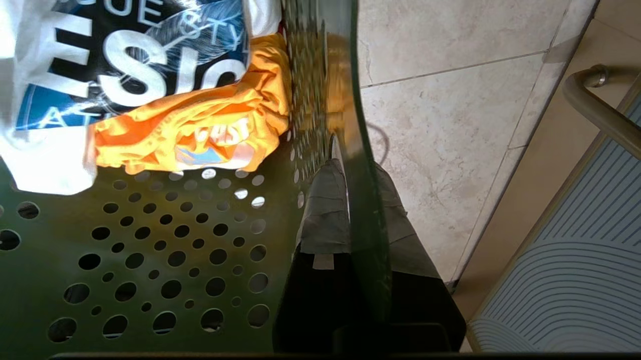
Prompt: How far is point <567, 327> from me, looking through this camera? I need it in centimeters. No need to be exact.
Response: 59cm

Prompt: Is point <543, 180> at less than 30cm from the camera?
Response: no

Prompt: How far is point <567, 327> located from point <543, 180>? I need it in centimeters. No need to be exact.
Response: 27cm

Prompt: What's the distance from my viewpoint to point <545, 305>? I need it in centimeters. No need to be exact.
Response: 63cm

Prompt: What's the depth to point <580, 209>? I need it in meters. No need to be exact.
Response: 0.50m

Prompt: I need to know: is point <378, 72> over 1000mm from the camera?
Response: no

